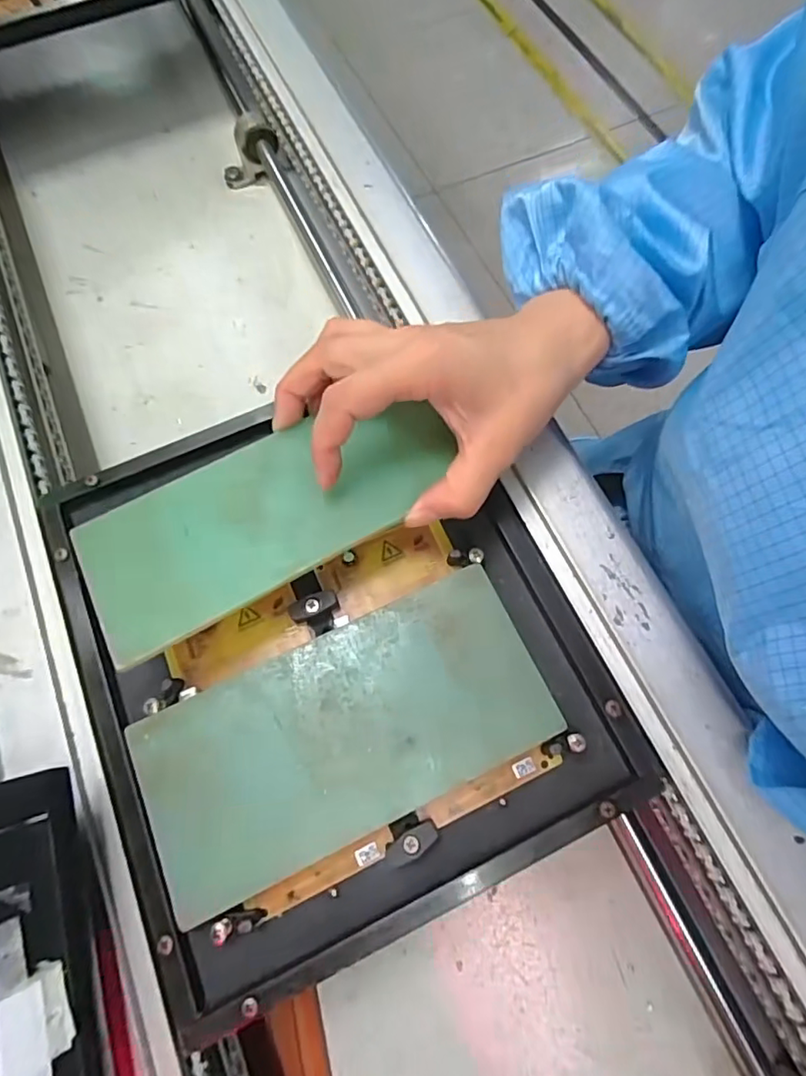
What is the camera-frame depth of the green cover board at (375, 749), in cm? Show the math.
Opposite edges: (152, 832), (525, 646)
True size across the line of sight ≈ 19.8 cm
Size in the image = √((525 − 152)² + (832 − 646)²) = 417 px
Focal length ≈ 560 px
Depth = focal length × true size / size in the image = 560 × 19.8 / 417 = 26.6 cm
